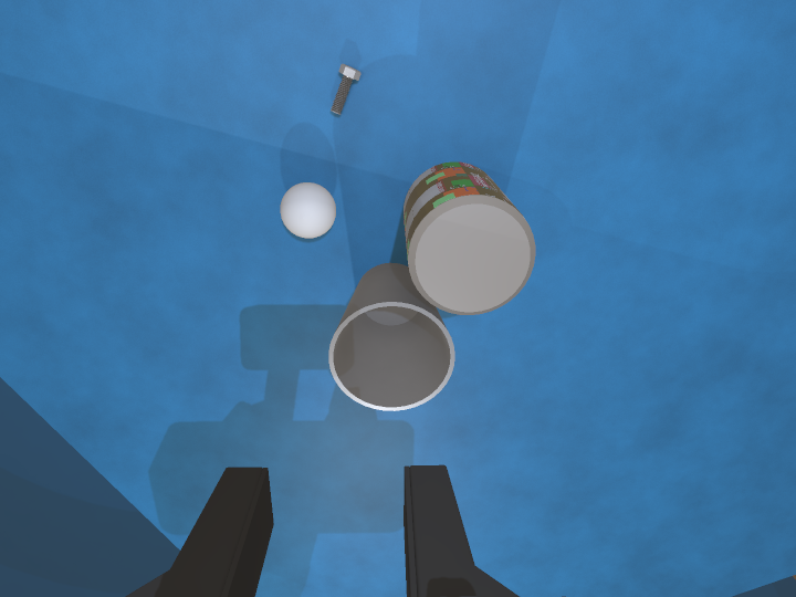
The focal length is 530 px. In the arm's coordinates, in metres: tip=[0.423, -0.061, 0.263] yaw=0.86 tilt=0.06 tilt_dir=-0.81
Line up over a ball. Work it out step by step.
Ball: at (307, 210)
Where the gripper would land: (374, 177)
Gap right in the picture ~ -0.044 m
Gap up in the picture ~ -0.014 m
Picture right, in the arm's axes = (cos(yaw), sin(yaw)) = (cos(0.86), sin(0.86)) = (0.652, 0.758)
Picture up, in the arm's axes = (-sin(yaw), cos(yaw)) = (-0.758, 0.652)
Move = gap right * picture right + gap up * picture up = -0.044 * (0.652, 0.758) + (-0.014) * (-0.758, 0.652) = (-0.018, -0.042) m
Goal = tip + move = (0.423, -0.061) + (-0.018, -0.042) = (0.405, -0.103) m
Length of the move = sqrt((-0.018)**2 + (-0.042)**2) = 0.046 m
Lined up to begin with (within 0.02 m)? 0.046 >= 0.02, so no
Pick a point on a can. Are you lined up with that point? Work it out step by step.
Can: at (465, 240)
Where the gripper would land: (374, 177)
Gap right in the picture ~ 0.054 m
Gap up in the picture ~ -0.013 m
Picture right, in the arm's axes = (cos(yaw), sin(yaw)) = (cos(0.86), sin(0.86)) = (0.652, 0.758)
Picture up, in the arm's axes = (-sin(yaw), cos(yaw)) = (-0.758, 0.652)
Move = gap right * picture right + gap up * picture up = 0.054 * (0.652, 0.758) + (-0.013) * (-0.758, 0.652) = (0.045, 0.032) m
Goal = tip + move = (0.423, -0.061) + (0.045, 0.032) = (0.468, -0.029) m
Length of the move = sqrt(0.045**2 + 0.032**2) = 0.055 m
Lined up (within 0.02 m)? 0.055 >= 0.02, so no
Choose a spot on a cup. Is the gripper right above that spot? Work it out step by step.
Cup: at (390, 343)
Where the gripper would land: (374, 177)
Gap right in the picture ~ 0.011 m
Gap up in the picture ~ -0.125 m
Picture right, in the arm's axes = (cos(yaw), sin(yaw)) = (cos(0.86), sin(0.86)) = (0.652, 0.758)
Picture up, in the arm's axes = (-sin(yaw), cos(yaw)) = (-0.758, 0.652)
Move = gap right * picture right + gap up * picture up = 0.011 * (0.652, 0.758) + (-0.125) * (-0.758, 0.652) = (0.102, -0.073) m
Goal = tip + move = (0.423, -0.061) + (0.102, -0.073) = (0.525, -0.134) m
Length of the move = sqrt(0.102**2 + (-0.073)**2) = 0.125 m
Lined up (within 0.02 m)? 0.125 >= 0.02, so no
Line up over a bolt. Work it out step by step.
Bolt: at (344, 86)
Where the gripper would land: (374, 177)
Gap right in the picture ~ -0.019 m
Gap up in the picture ~ 0.063 m
Picture right, in the arm's axes = (cos(yaw), sin(yaw)) = (cos(0.86), sin(0.86)) = (0.652, 0.758)
Picture up, in the arm's axes = (-sin(yaw), cos(yaw)) = (-0.758, 0.652)
Move = gap right * picture right + gap up * picture up = -0.019 * (0.652, 0.758) + 0.063 * (-0.758, 0.652) = (-0.060, 0.027) m
Goal = tip + move = (0.423, -0.061) + (-0.060, 0.027) = (0.363, -0.034) m
Length of the move = sqrt((-0.060)**2 + 0.027**2) = 0.066 m
Lined up to begin with (within 0.02 m)? 0.066 >= 0.02, so no
